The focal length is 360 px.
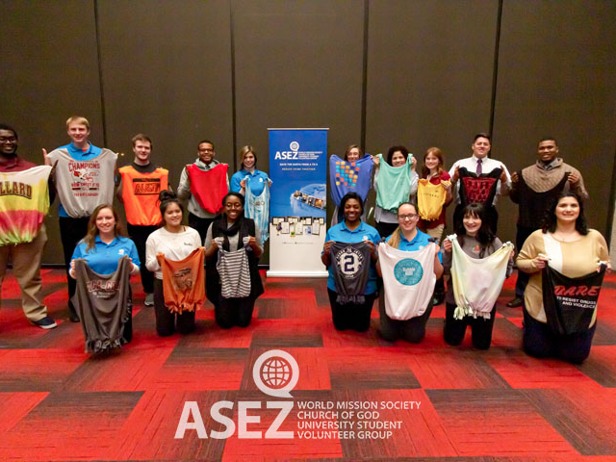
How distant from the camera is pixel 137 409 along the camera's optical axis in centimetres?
199

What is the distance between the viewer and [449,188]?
357cm

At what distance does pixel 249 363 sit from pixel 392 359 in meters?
1.03

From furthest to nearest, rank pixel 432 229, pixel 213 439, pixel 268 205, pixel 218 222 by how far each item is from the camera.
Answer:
pixel 268 205 → pixel 432 229 → pixel 218 222 → pixel 213 439

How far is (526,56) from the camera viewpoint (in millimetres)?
5073

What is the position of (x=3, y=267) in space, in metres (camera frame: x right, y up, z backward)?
(-2.54, -0.30, -2.88)

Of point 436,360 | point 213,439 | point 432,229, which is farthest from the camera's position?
point 432,229

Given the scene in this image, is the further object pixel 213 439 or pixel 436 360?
pixel 436 360

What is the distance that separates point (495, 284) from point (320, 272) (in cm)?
259

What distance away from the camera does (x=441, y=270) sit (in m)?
2.74

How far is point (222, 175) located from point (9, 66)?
3.79m

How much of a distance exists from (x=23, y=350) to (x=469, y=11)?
6.35 m

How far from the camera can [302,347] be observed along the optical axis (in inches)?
109

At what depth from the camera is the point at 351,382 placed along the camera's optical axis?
2293mm

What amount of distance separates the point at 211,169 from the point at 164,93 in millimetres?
1950

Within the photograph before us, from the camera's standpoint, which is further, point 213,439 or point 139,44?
point 139,44

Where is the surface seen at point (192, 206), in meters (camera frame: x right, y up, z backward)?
(-1.30, 0.28, -3.98)

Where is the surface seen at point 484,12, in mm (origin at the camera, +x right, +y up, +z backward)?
(2428, 3003, -4972)

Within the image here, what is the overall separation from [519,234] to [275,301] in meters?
2.70

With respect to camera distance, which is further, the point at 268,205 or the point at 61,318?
the point at 268,205

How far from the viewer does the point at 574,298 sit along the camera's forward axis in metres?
2.46

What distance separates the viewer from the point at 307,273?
492 cm

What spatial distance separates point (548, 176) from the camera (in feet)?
11.5
